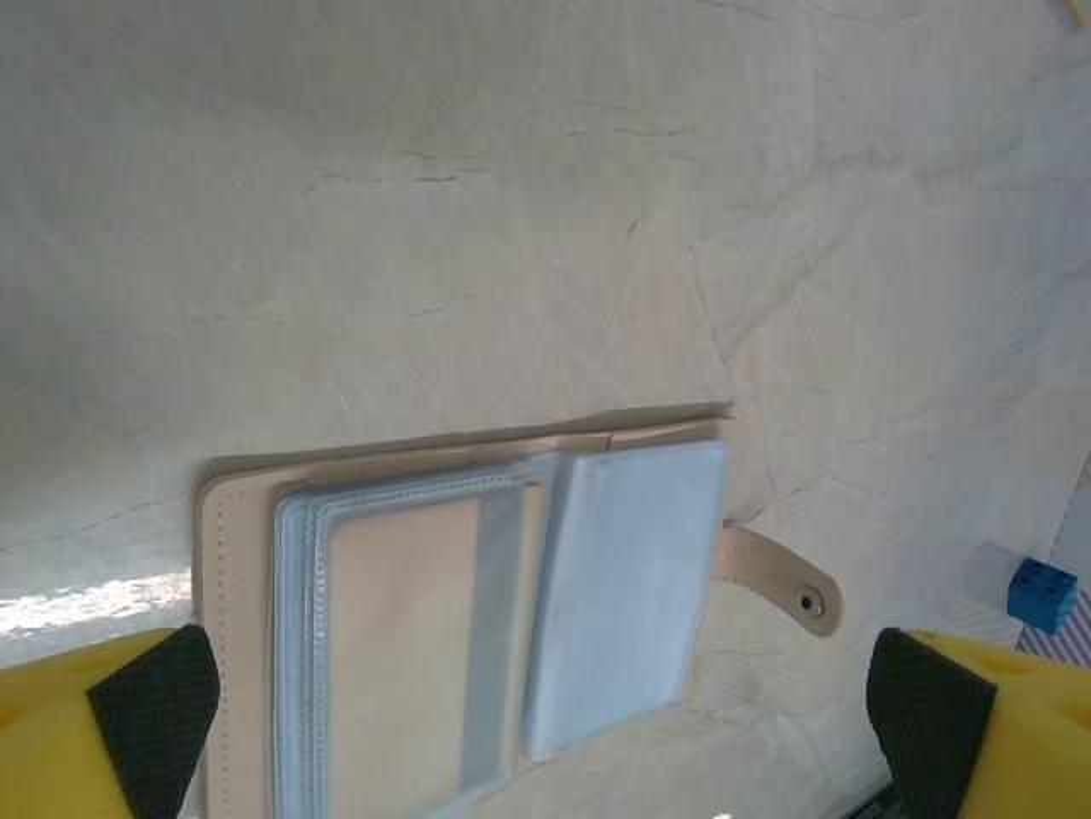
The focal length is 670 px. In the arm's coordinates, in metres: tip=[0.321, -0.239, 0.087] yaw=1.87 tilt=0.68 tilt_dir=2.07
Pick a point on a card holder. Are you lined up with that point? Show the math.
Card holder: at (427, 598)
Spot straight below the gripper: (357, 509)
Error right in the picture ≈ 0.015 m
Error up in the picture ≈ -0.028 m
Picture right, in the arm's axes = (cos(yaw), sin(yaw)) = (cos(1.87), sin(1.87)) = (-0.295, 0.956)
Picture up, in the arm's axes = (-sin(yaw), cos(yaw)) = (-0.956, -0.295)
Move = error right * picture right + error up * picture up = 0.015 * (-0.295, 0.956) + (-0.028) * (-0.956, -0.295) = (0.022, 0.023) m
Target = tip + move = (0.321, -0.239) + (0.022, 0.023) = (0.343, -0.216) m
Distance to move = sqrt(0.022^2 + 0.023^2) = 0.032 m
Lined up (within 0.02 m)? 0.032 >= 0.02, so no
